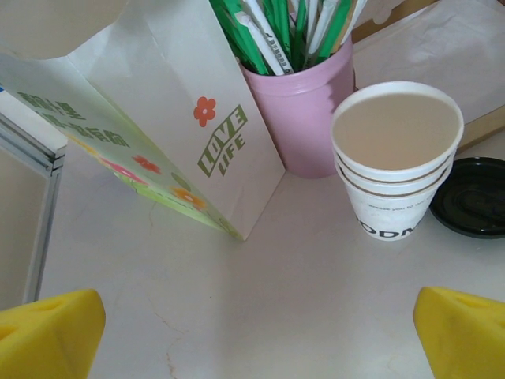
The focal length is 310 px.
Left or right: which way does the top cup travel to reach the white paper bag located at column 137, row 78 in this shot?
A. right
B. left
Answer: B. left
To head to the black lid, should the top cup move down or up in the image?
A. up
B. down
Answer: B. down
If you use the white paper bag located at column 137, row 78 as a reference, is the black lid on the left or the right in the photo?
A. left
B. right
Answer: B. right
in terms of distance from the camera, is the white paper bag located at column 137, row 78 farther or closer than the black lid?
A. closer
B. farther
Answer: A. closer
